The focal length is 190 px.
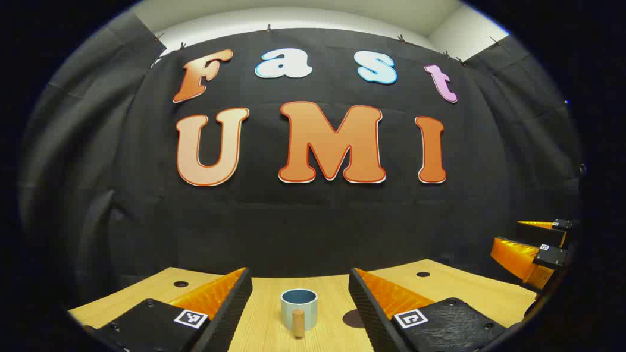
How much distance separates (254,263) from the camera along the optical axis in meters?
0.557

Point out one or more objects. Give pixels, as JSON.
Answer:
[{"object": "cup", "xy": [300, 303]}]

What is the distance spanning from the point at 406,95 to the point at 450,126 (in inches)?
10.32

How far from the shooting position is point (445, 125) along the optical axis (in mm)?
669

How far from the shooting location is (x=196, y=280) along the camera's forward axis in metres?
0.450

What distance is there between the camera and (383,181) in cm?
62.2

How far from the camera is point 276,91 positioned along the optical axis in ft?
2.052

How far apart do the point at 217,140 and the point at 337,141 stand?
0.408m

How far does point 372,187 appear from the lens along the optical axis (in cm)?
63.0

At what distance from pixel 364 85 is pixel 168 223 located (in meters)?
0.967

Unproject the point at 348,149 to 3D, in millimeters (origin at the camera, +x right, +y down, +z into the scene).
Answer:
(120, -102, 627)

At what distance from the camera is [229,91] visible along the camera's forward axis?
608mm

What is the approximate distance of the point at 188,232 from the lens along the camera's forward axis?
54.4cm

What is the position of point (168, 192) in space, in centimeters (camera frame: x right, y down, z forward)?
(-52.7, 5.8, 55.0)

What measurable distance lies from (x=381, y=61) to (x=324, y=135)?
1.785 ft
